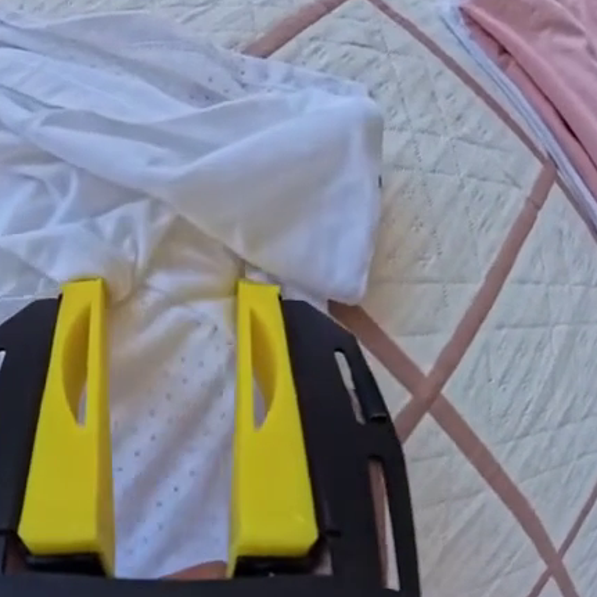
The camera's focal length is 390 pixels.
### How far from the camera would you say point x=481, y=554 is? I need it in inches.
Approximately 7.7 inches

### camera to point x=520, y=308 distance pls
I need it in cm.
Approximately 22.6 centimeters

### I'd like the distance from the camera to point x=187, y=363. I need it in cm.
Approximately 15.2 centimeters

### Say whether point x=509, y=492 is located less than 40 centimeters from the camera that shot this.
Yes

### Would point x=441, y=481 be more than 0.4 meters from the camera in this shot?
No

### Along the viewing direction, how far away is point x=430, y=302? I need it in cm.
Approximately 20.6 centimeters

